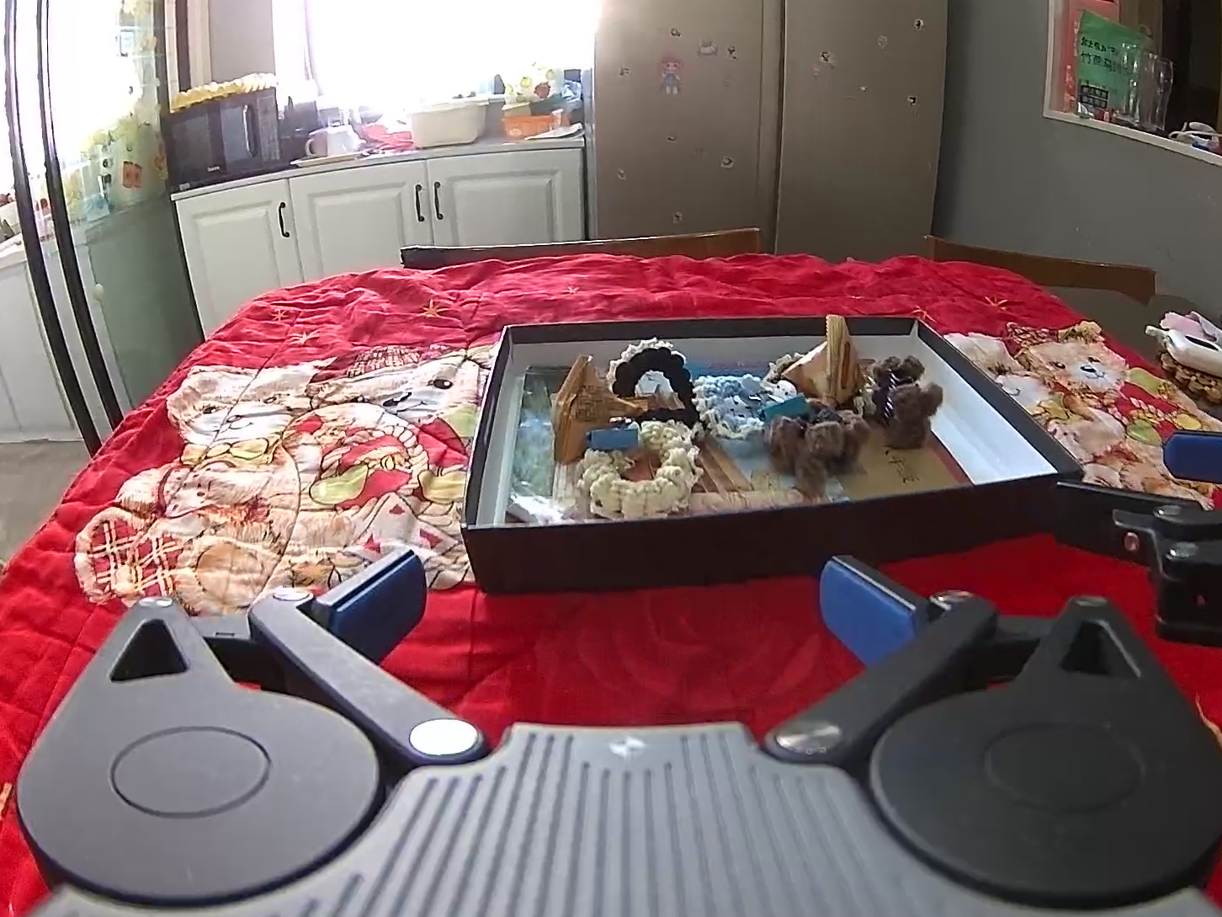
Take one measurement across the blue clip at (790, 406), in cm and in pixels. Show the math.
Physical span ≈ 3.0 cm
Endpoints: (758, 413), (809, 403)
Apparent span = √((809 − 758)² + (413 − 403)²) = 52 px
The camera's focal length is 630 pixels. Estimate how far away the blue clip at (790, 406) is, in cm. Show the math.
Depth = focal length × physical span ÷ apparent span = 630 × 3.0 ÷ 52 = 36.3 cm
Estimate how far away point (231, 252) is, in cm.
169.5
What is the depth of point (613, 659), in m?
0.240
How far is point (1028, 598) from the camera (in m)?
0.252
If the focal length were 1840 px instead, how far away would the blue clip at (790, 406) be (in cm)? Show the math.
Depth = focal length × physical span ÷ apparent span = 1840 × 3.0 ÷ 52 = 106.2 cm
